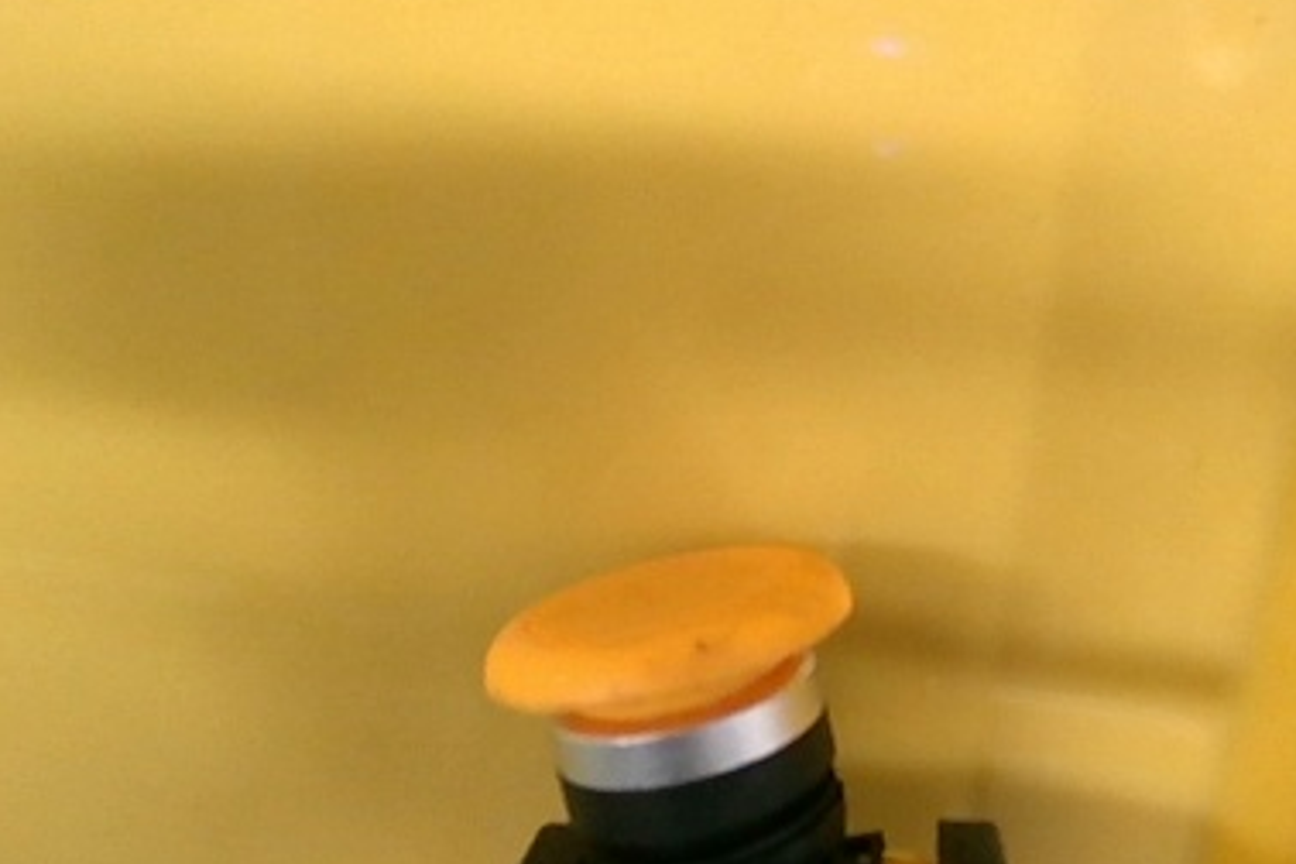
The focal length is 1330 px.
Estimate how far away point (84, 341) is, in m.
0.157
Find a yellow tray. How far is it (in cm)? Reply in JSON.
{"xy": [392, 125], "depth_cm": 14.6}
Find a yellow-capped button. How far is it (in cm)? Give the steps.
Position in the image: (673, 639)
Edges: (486, 687), (849, 596)
Size in the image = sqrt((849 - 486)^2 + (687 - 596)^2) = 374 px
Actual size: about 3.9 cm
Depth = focal length * actual size / size in the image = 1330 * 3.9 / 374 = 13.9 cm
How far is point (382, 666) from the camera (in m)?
0.169
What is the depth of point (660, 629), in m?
0.135
